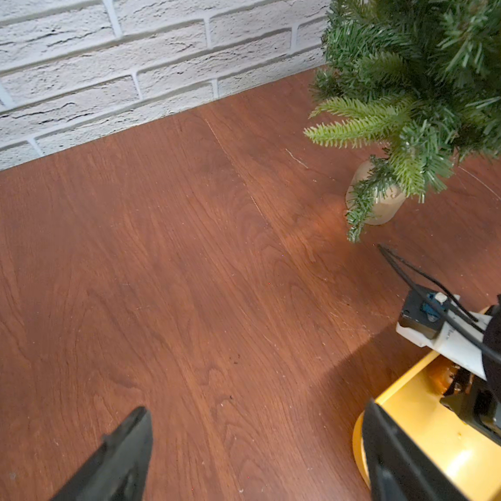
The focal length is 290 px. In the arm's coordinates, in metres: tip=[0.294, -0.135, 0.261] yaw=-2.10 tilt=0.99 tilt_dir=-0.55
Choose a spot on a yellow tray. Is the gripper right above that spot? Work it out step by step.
Yellow tray: at (488, 474)
Where the gripper would land: (251, 423)
Error right in the picture ≈ 0.242 m
Error up in the picture ≈ -0.044 m
Picture right, in the arm's axes = (cos(yaw), sin(yaw)) = (cos(-2.10), sin(-2.10)) = (-0.505, -0.863)
Picture up, in the arm's axes = (-sin(yaw), cos(yaw)) = (0.863, -0.505)
Move = error right × picture right + error up × picture up = 0.242 × (-0.505, -0.863) + (-0.044) × (0.863, -0.505) = (-0.160, -0.187) m
New position = tip + move = (0.294, -0.135) + (-0.160, -0.187) = (0.134, -0.322) m
Length of the move = √((-0.160)² + (-0.187)²) = 0.246 m
Lined up (within 0.02 m)? 0.246 ≥ 0.02, so no
